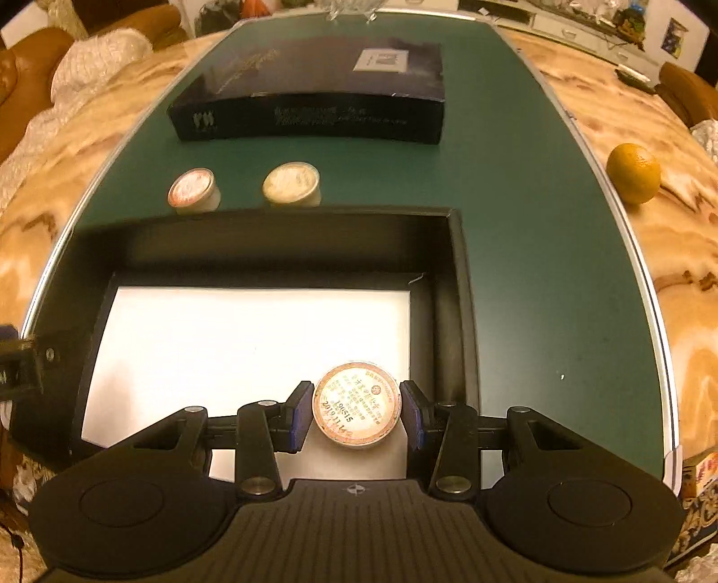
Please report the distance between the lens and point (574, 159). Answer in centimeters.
26.4

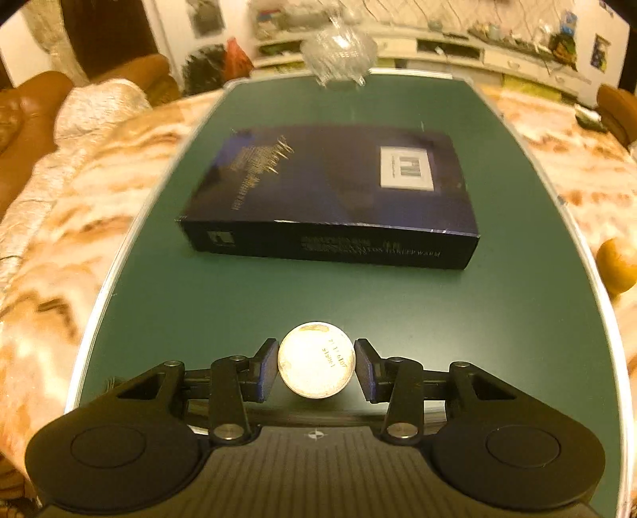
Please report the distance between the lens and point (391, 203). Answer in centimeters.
23.9

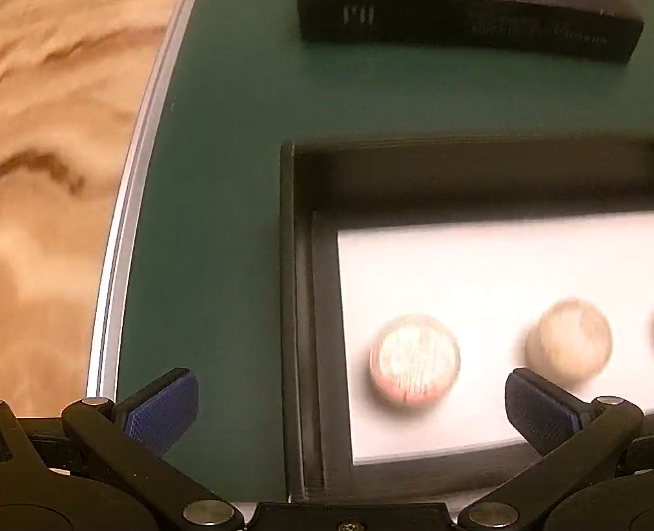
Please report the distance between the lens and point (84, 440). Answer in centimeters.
7.9

